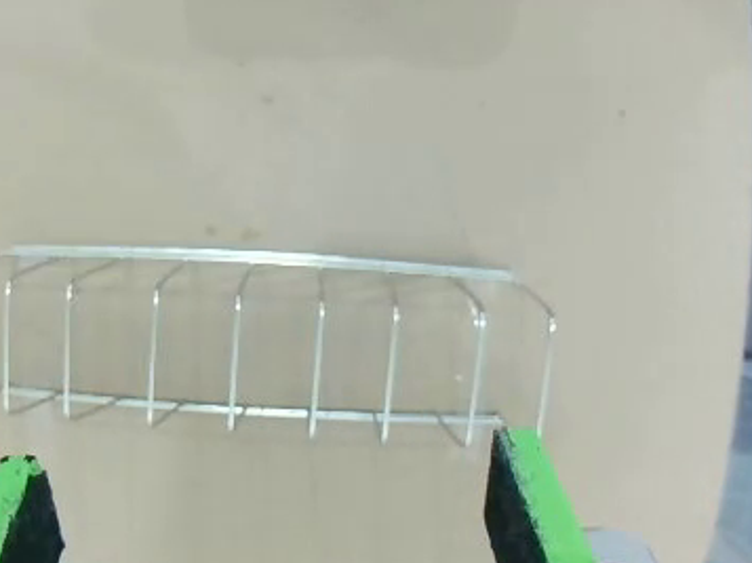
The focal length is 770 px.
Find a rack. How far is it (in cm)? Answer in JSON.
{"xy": [357, 298], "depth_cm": 44.2}
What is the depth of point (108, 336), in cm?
45.1
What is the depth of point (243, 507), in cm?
45.6
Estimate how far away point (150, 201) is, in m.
0.443
